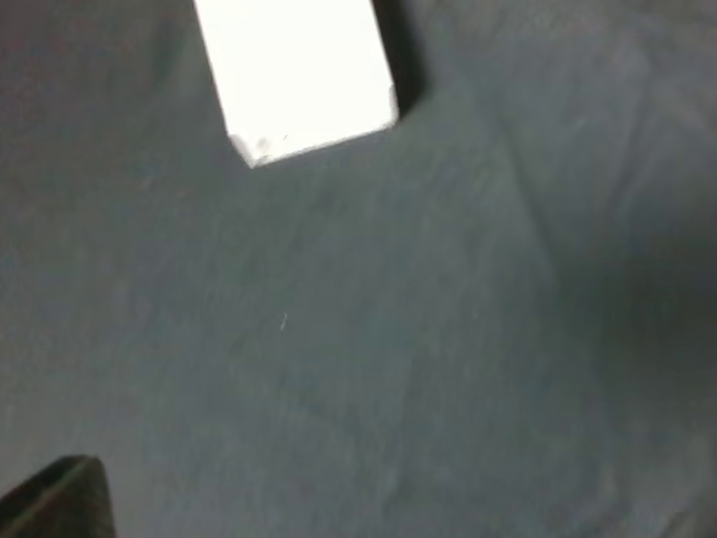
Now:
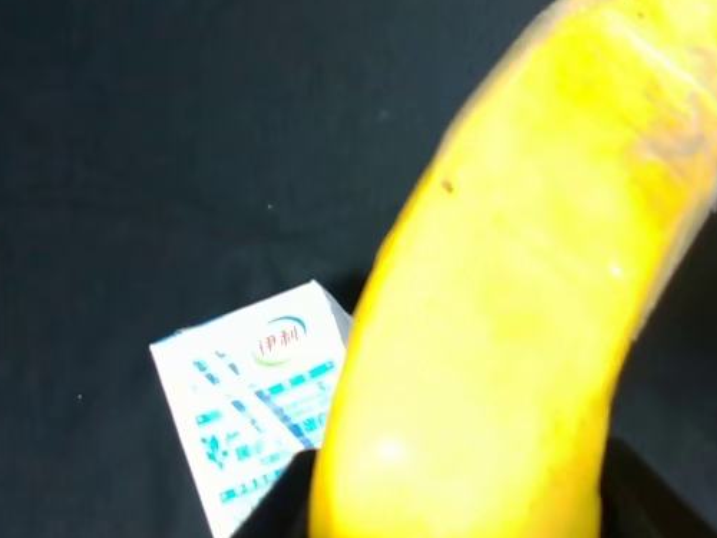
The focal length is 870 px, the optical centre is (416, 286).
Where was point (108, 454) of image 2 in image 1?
[132, 15]
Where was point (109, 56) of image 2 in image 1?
out of view
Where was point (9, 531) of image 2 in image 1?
[43, 67]
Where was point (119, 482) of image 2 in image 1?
[140, 40]
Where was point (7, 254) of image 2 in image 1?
out of view
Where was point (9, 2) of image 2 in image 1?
out of view
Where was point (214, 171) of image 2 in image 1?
out of view
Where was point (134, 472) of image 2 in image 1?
[153, 33]
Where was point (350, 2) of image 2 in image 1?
out of view
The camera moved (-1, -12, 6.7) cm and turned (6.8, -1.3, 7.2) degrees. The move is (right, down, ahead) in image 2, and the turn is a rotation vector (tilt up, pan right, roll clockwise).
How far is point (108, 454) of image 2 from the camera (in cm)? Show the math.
Match in image 1: (132, 15)
Lens distortion: small
With the camera's turn undone = (132, 15) rotated by (-6.8, 1.3, -7.2) degrees = (137, 161)
Disparity in y = 161 - 454 = -293 px
Pixels from centre = 161 - 286 = -125 px
Depth = (focal length · move down - pixels from centre · move ahead) / disparity = (870 · (-12) - (-125) · 6.7) / (-293) = (-10440 - (-837.5)) / (-293) = -9602.5 / (-293) = 32.8 cm
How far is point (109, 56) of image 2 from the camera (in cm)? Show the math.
Match in image 1: out of view, so can't triangulate
Depth by eye ≈ 36.7 cm
